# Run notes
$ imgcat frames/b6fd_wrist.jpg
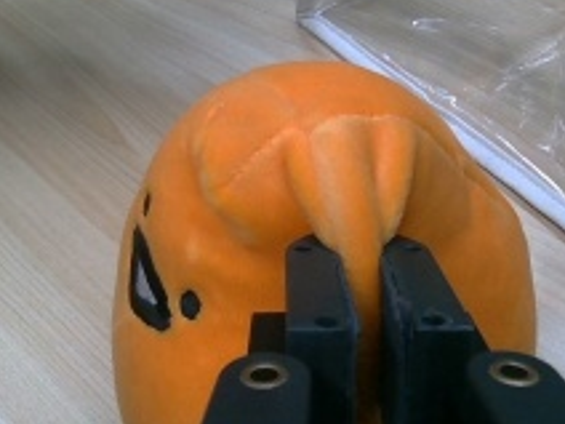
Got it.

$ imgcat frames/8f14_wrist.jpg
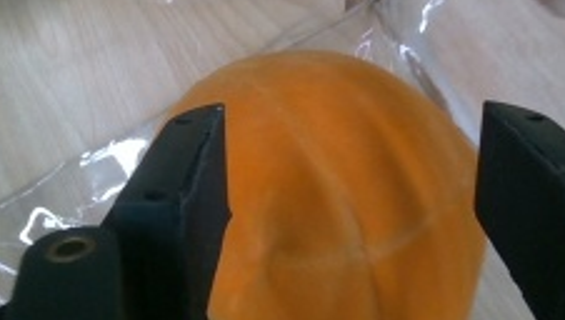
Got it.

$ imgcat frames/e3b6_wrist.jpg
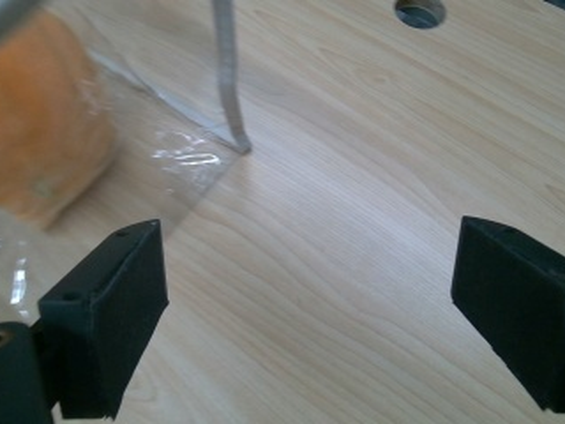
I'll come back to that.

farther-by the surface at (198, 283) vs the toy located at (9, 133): 5.3 centimetres
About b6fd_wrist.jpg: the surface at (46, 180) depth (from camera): 28.2 centimetres
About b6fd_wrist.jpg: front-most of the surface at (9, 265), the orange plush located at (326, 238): the orange plush located at (326, 238)
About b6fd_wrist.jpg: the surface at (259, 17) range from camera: 33.1 centimetres
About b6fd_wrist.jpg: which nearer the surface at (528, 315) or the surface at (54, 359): the surface at (528, 315)
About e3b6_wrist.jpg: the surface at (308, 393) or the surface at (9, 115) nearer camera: the surface at (9, 115)
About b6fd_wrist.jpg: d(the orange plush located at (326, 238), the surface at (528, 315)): 7.3 centimetres
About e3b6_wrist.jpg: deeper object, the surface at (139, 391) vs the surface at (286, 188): the surface at (286, 188)
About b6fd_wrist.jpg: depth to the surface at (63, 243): 26.2 centimetres
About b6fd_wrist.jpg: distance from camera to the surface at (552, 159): 26.6 centimetres
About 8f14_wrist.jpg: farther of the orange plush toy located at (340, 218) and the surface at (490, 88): the surface at (490, 88)
